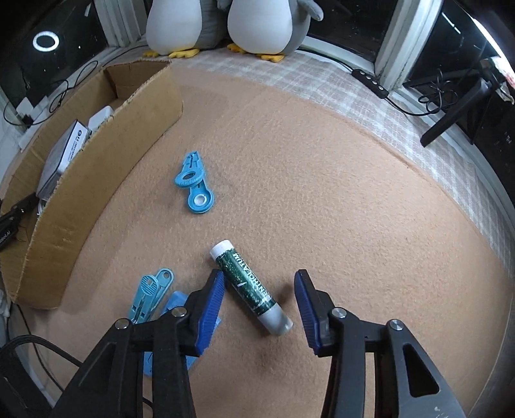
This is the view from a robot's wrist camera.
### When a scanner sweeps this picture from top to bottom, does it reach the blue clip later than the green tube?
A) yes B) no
B

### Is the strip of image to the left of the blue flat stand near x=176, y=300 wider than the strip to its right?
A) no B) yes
A

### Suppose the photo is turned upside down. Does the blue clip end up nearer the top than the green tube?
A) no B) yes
A

